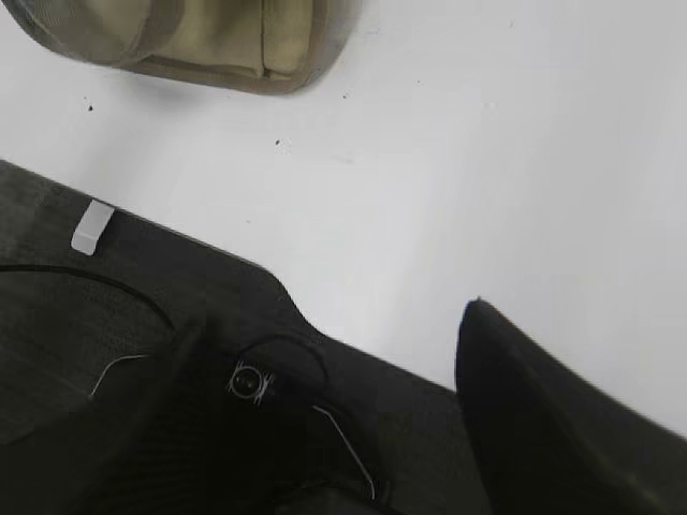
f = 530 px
Prompt: ok so pixel (315, 55) and pixel (551, 494), which one is further away from the camera in this shot
Response: pixel (315, 55)

Prompt: Is pixel (551, 377) nearer than 20 cm to the camera or not? Write 1 for yes and 0 for no.
Response: 1

Prompt: Is pixel (618, 150) nearer than 60 cm to the camera or not? Write 1 for yes and 0 for no.
Response: 1

Prompt: How far is pixel (235, 208) from where the picture was taken? In centimetres, please.
Response: 35.1

Prompt: Given pixel (601, 334) and pixel (471, 121), return the one closer to the camera.
Response: pixel (601, 334)

